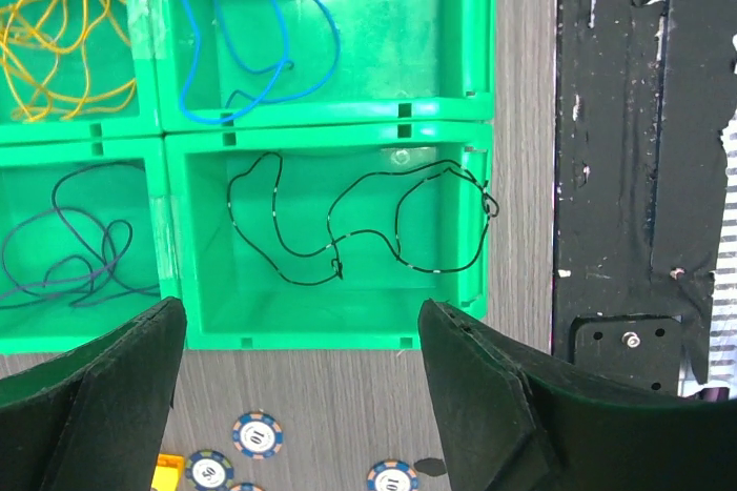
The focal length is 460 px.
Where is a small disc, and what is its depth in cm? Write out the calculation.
Pixel: (207, 467)
Edges: (185, 472), (232, 472)
Size in pixels = 232 - 185 = 47 px
Real size: about 3.9 cm
Distance from the camera = focal length * real size / size in pixels = 460 * 3.9 / 47 = 38.2 cm
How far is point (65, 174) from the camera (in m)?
0.321
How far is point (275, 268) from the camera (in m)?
0.323
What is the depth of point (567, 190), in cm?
29.9
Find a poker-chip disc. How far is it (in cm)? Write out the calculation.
Pixel: (393, 483)
Edges: (367, 482), (417, 482)
Size in pixels = 417 - 367 = 50 px
Real size: about 4.0 cm
Distance from the camera = focal length * real size / size in pixels = 460 * 4.0 / 50 = 36.8 cm
